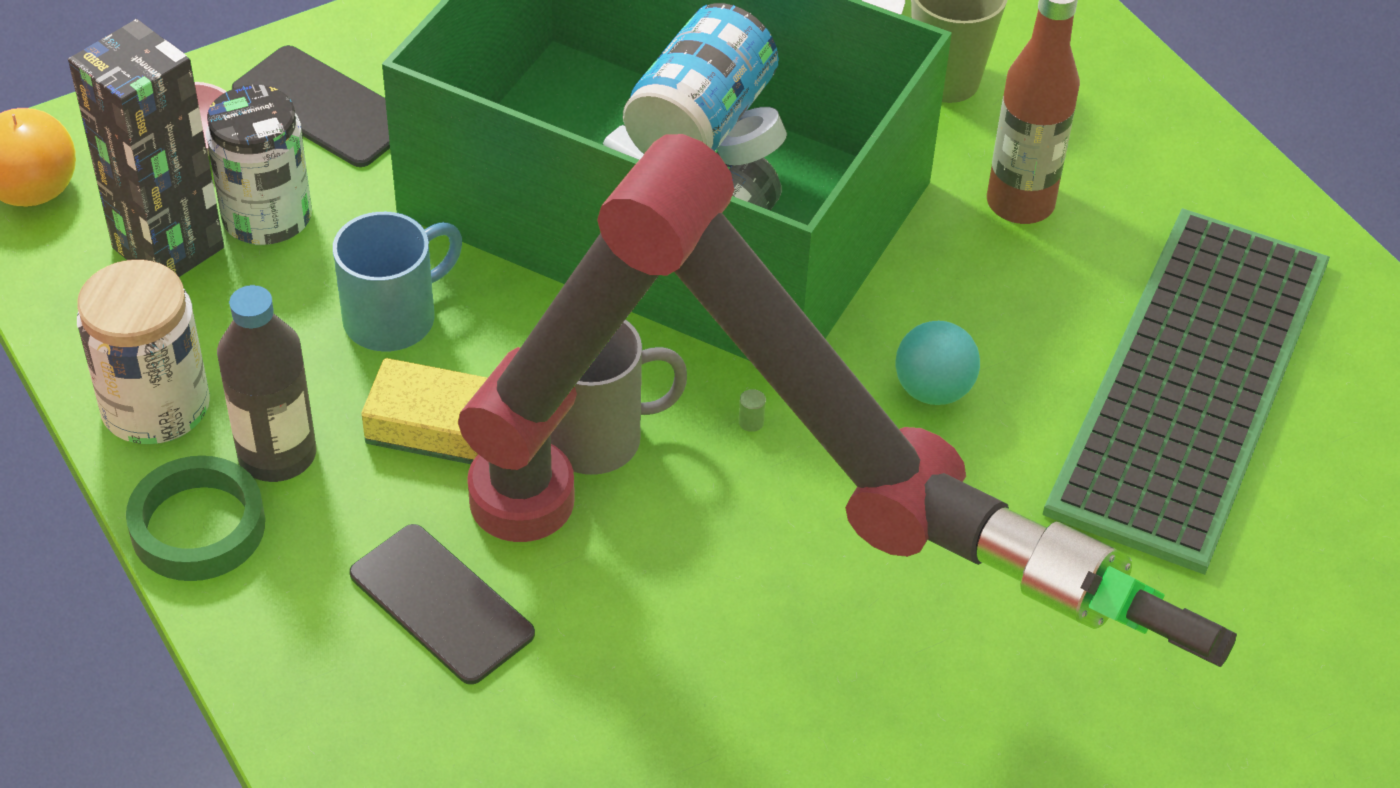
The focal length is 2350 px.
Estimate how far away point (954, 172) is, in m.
2.044
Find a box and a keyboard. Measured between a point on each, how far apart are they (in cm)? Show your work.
Box: pixel (148, 148), depth ≈ 182.1 cm
Keyboard: pixel (1188, 391), depth ≈ 187.0 cm
Offset in the image plane ≈ 83.9 cm
Depth offset = 187.0 - 182.1 = 4.9 cm
Total distance = √(offset in the image plane² + depth offset²) = √(83.9² + 4.9²) = 84.0 cm
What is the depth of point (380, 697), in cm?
167.9
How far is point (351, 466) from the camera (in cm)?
181.4
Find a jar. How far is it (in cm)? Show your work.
Position in the image: (258, 164)
Edges: (246, 85), (269, 243)
Apparent size = √((269 - 246)² + (243 - 85)²) = 160 px
True size ≈ 13.3 cm
Distance = focal length × true size / apparent size = 2350 × 13.3 / 160 = 195.3 cm
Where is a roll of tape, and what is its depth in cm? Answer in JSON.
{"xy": [753, 137], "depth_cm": 191.4}
